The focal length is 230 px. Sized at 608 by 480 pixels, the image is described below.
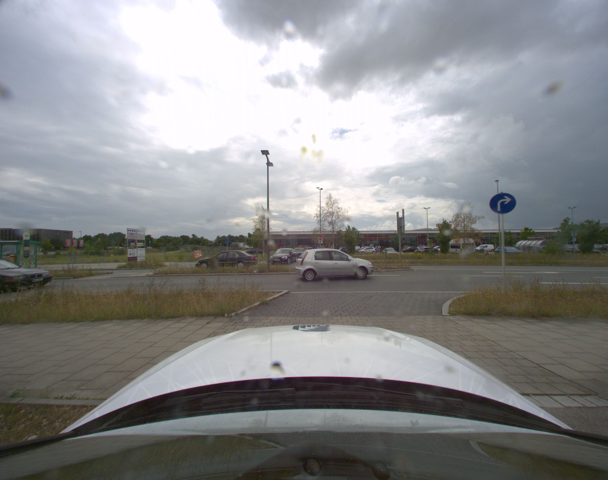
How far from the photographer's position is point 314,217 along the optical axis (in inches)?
1106

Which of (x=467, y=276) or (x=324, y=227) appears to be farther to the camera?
(x=324, y=227)

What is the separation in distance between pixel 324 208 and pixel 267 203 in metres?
14.9

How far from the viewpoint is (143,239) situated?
21.6 meters

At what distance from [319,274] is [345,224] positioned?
1715 cm

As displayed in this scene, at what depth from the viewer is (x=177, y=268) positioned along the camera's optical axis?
1378 centimetres

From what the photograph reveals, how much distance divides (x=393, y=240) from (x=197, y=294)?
6805 centimetres

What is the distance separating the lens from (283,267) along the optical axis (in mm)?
13816

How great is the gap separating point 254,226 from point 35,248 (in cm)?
2060

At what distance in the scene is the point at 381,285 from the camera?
9.28 m

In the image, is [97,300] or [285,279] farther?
[285,279]

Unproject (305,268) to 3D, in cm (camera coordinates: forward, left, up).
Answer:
(1035, 11, -136)

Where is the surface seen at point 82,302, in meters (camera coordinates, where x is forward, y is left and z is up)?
(6.01, 5.98, -1.68)

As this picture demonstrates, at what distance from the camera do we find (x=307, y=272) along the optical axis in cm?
1066

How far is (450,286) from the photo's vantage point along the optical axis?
8.82m

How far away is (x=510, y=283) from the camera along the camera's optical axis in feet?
24.6

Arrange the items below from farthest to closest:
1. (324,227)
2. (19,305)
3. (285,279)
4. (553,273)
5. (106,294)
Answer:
1. (324,227)
2. (553,273)
3. (285,279)
4. (106,294)
5. (19,305)

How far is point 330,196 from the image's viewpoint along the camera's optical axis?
28377 millimetres

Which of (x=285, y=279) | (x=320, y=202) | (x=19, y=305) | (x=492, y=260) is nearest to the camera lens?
(x=19, y=305)

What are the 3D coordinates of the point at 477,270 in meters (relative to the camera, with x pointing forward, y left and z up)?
(13.91, -10.37, -1.92)

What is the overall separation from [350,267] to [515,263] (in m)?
16.2

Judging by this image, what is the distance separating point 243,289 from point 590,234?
42.2 metres
